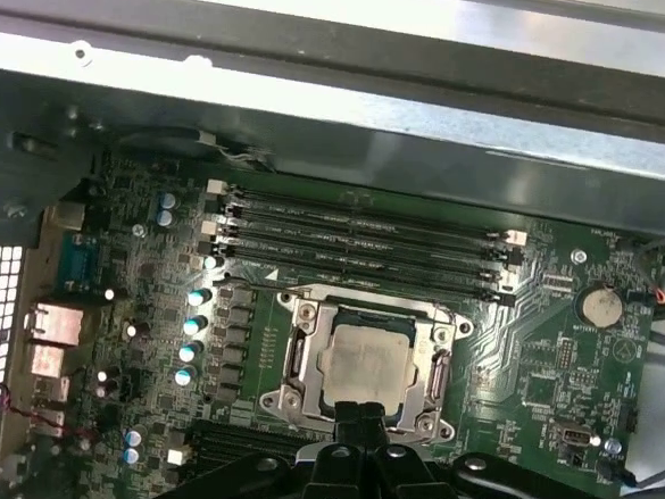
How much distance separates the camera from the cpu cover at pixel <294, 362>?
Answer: Somewhere near 23.1 cm.
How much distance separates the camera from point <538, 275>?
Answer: Somewhere near 23.4 cm.
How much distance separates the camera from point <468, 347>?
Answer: Somewhere near 23.5 cm.
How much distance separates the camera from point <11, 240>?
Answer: Somewhere near 19.0 cm.
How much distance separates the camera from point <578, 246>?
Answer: Somewhere near 23.4 cm.
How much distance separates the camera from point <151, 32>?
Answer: Somewhere near 8.4 cm.
